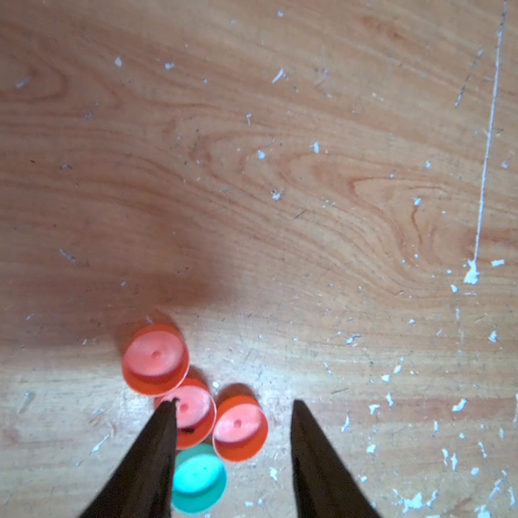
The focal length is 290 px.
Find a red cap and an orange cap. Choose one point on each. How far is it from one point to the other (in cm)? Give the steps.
Red cap: at (195, 405), depth: about 12.8 cm
Orange cap: at (154, 360), depth: about 12.1 cm
Gap across the image: about 2.6 cm
Depth gap = 12.8 - 12.1 = 0.7 cm
Straight-line distance = sqrt(gap across the image^2 + depth gap^2) = sqrt(2.6^2 + 0.7^2) = 2.7 cm
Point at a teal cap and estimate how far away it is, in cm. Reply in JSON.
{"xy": [200, 477], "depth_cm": 13.2}
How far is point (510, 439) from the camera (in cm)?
19.5
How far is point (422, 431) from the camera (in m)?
0.172
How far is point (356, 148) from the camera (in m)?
0.139
